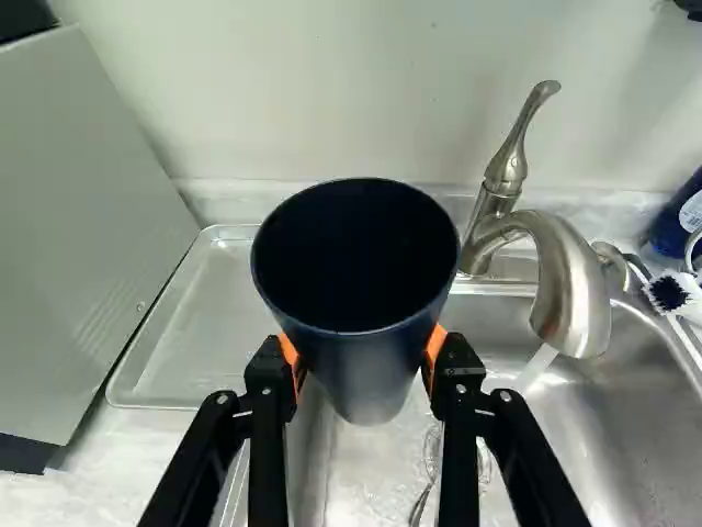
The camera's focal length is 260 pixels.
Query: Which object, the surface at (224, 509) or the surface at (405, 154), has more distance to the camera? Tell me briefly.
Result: The surface at (405, 154).
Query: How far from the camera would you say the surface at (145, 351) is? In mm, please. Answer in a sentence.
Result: The depth is 351mm.
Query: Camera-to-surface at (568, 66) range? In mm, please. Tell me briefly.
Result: 314mm, roughly.
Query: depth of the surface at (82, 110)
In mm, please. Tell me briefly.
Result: Approximately 270mm.
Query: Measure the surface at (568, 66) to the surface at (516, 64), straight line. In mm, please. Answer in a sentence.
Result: My estimate is 65mm.
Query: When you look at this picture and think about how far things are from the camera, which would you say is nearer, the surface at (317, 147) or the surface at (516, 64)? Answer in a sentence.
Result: The nearer one is the surface at (516, 64).
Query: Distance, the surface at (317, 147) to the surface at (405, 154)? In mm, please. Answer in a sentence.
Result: The distance is about 139mm.
